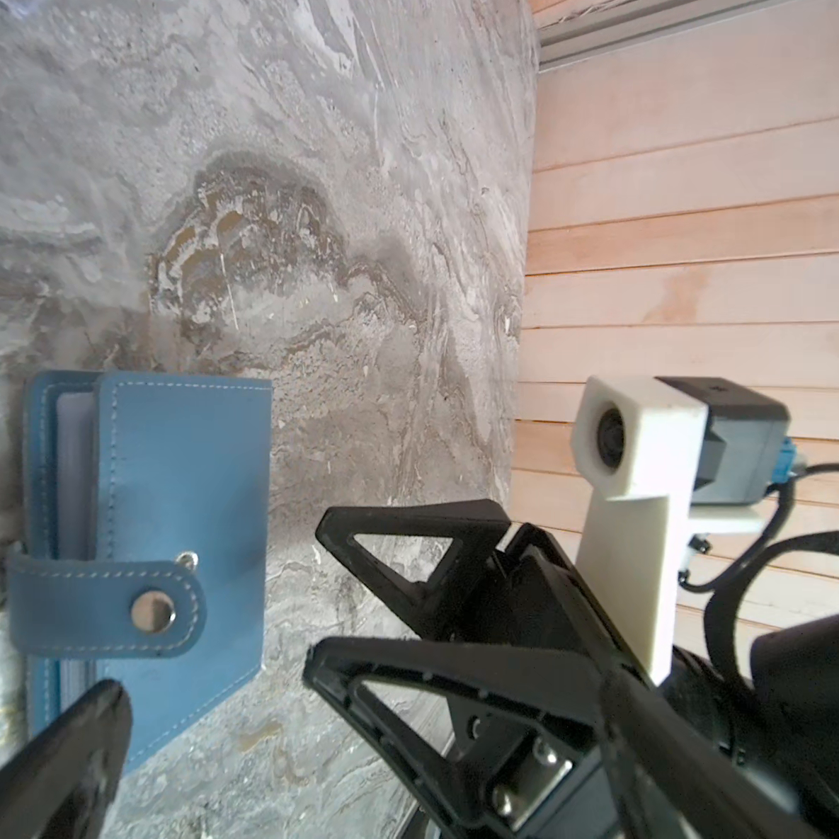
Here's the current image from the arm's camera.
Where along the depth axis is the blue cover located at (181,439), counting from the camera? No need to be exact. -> around 14 cm
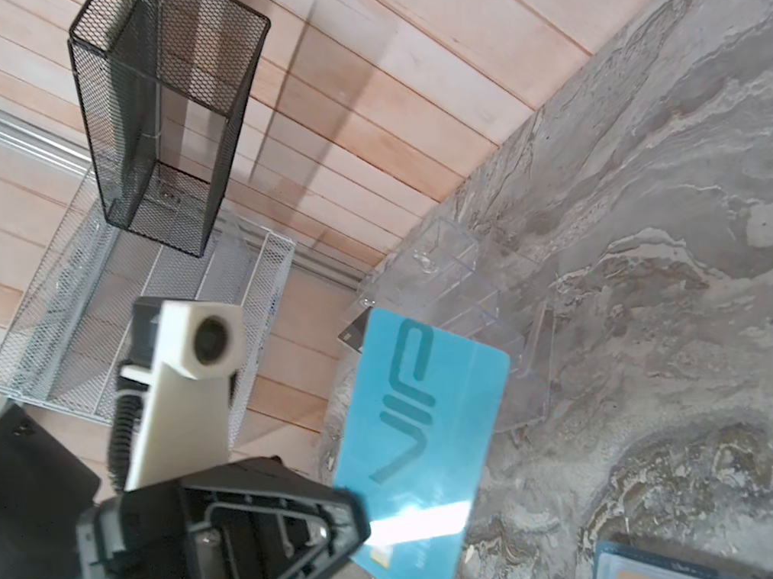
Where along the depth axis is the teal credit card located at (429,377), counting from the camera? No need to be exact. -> around 17 cm
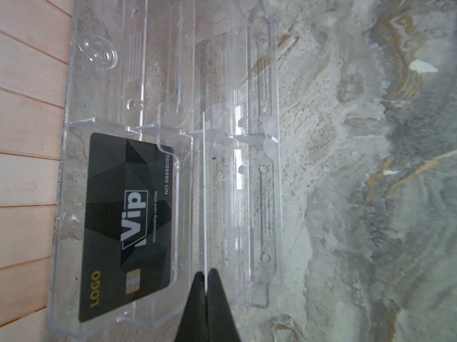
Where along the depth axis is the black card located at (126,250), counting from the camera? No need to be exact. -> around 12 cm
